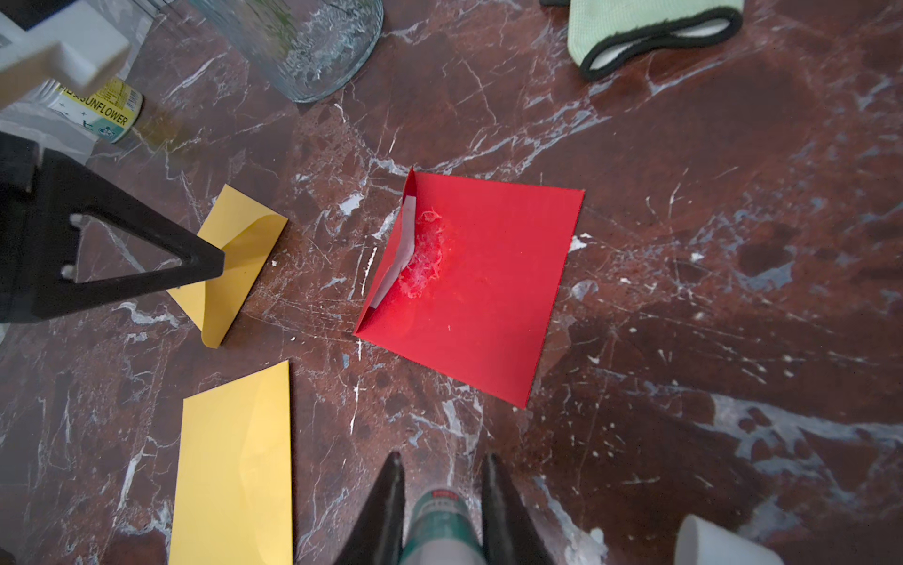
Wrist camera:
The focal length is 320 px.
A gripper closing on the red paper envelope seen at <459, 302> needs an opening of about 0.102 m.
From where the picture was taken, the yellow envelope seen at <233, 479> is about 0.209 m away.
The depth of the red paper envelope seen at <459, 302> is 0.179 m.
